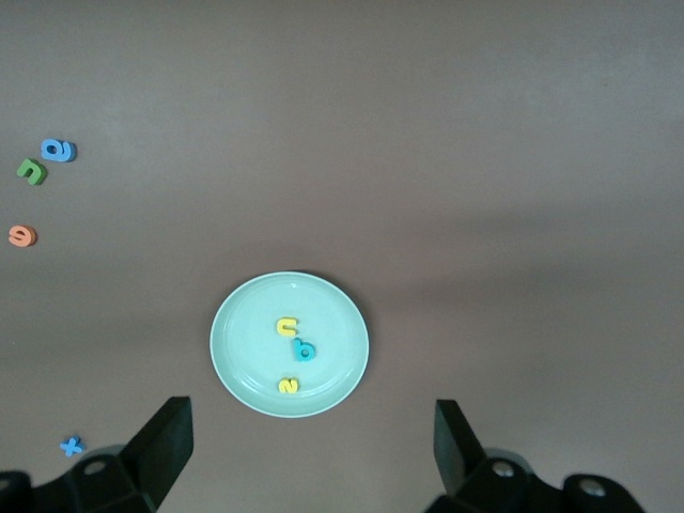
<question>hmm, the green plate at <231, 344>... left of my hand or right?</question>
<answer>Left</answer>
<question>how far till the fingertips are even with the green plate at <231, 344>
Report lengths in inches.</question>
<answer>About 14.3 inches</answer>
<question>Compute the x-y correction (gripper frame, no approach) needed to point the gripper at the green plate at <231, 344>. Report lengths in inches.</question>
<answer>5.2 inches to the left, 3.7 inches down</answer>
